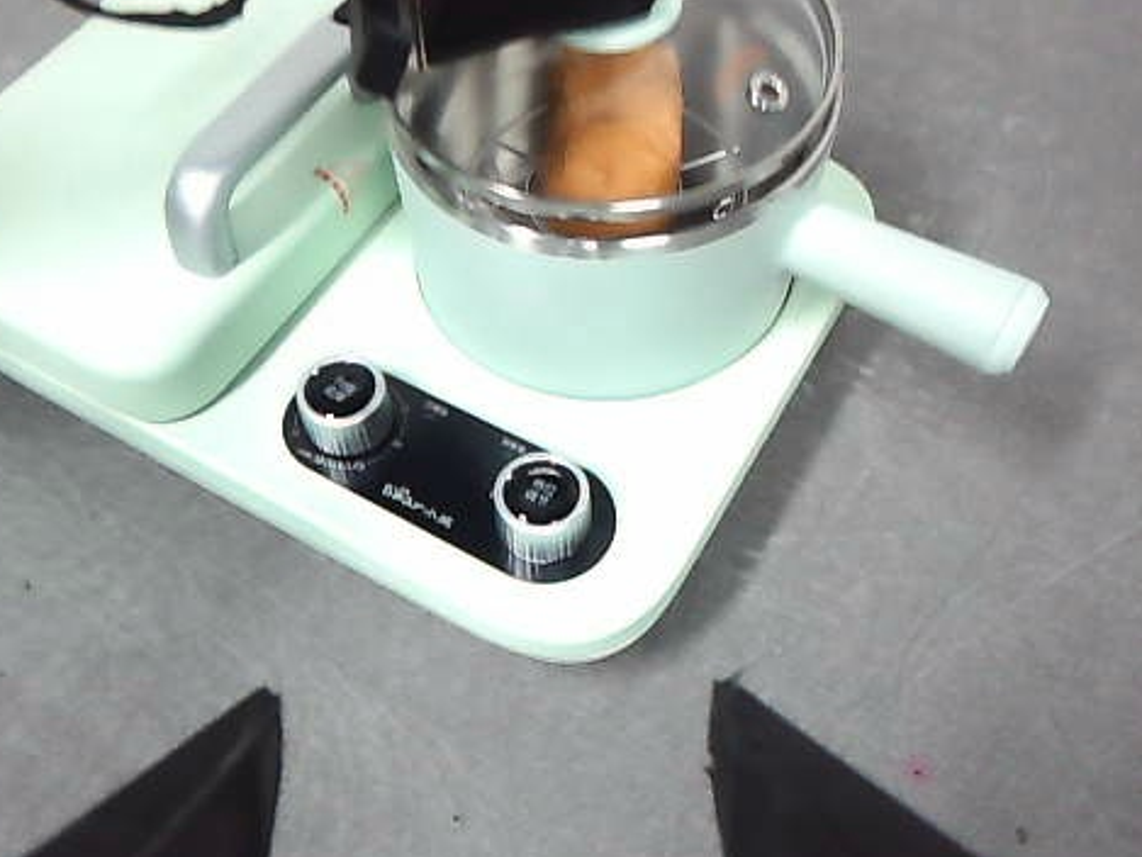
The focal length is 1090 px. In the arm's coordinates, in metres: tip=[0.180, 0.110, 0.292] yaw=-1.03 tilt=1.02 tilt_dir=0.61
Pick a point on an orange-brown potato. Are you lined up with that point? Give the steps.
Orange-brown potato: at (614, 122)
Where the gripper would land if lowered straight down: below the picture
Error right in the picture ~ 0.028 m
Error up in the picture ~ 0.263 m
Picture right, in the arm's axes = (cos(yaw), sin(yaw)) = (cos(-1.03), sin(-1.03)) = (0.515, -0.857)
Picture up, in the arm's axes = (-sin(yaw), cos(yaw)) = (0.857, 0.515)
Move = error right * picture right + error up * picture up = 0.028 * (0.515, -0.857) + 0.263 * (0.857, 0.515) = (0.240, 0.111) m
New position = tip + move = (0.180, 0.110) + (0.240, 0.111) = (0.420, 0.221) m
Length of the move = sqrt(0.240**2 + 0.111**2) = 0.264 m
Lined up (within 0.02 m)? 0.264 >= 0.02, so no
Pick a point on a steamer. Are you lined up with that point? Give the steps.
Steamer: at (592, 305)
Where the gripper would land if lowered straight down: below the picture
Error right in the picture ~ 0.017 m
Error up in the picture ~ 0.210 m
Picture right, in the arm's axes = (cos(yaw), sin(yaw)) = (cos(-1.03), sin(-1.03)) = (0.515, -0.857)
Picture up, in the arm's axes = (-sin(yaw), cos(yaw)) = (0.857, 0.515)
Move = error right * picture right + error up * picture up = 0.017 * (0.515, -0.857) + 0.210 * (0.857, 0.515) = (0.189, 0.094) m
New position = tip + move = (0.180, 0.110) + (0.189, 0.094) = (0.369, 0.204) m
Length of the move = sqrt(0.189**2 + 0.094**2) = 0.211 m
Lined up (within 0.02 m)? 0.211 >= 0.02, so no
